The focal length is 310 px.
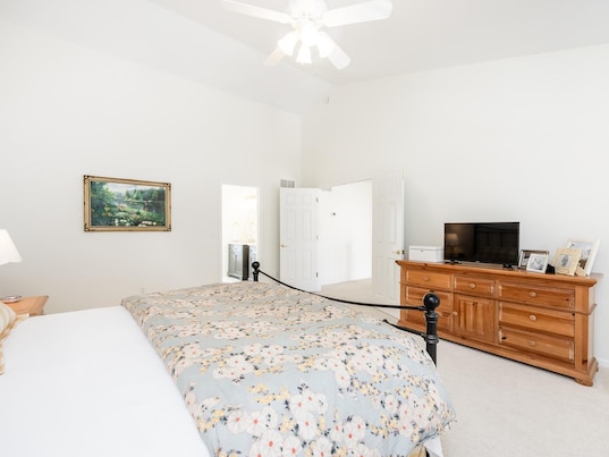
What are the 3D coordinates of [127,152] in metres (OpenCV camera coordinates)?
(-2.45, -1.05, 4.23)

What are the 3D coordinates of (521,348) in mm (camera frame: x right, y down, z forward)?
(2054, 1141, 2927)

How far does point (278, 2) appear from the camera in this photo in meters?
3.07

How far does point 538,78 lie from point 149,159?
16.0 ft

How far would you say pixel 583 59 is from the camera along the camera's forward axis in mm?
2978

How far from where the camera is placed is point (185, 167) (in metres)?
4.74

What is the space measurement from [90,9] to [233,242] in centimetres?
486

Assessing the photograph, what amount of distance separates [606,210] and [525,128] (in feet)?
3.63

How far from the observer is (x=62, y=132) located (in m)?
3.76

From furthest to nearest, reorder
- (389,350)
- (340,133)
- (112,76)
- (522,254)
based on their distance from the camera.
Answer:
(340,133)
(112,76)
(522,254)
(389,350)

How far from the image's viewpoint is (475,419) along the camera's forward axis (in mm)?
2121

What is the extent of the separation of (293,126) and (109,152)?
3.36 m

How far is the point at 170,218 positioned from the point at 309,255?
8.37 ft

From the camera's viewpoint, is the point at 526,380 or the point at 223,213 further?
the point at 223,213

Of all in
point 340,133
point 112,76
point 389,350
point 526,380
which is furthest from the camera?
point 340,133

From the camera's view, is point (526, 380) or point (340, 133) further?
point (340, 133)

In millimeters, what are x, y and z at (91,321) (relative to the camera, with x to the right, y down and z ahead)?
(-1379, 601, 1975)

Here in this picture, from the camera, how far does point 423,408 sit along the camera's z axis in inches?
53.3

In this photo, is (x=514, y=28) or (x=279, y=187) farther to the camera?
(x=279, y=187)

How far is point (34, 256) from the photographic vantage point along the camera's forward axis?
3608mm

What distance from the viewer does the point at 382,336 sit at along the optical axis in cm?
157

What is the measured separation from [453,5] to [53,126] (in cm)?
457

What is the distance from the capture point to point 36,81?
11.8 feet
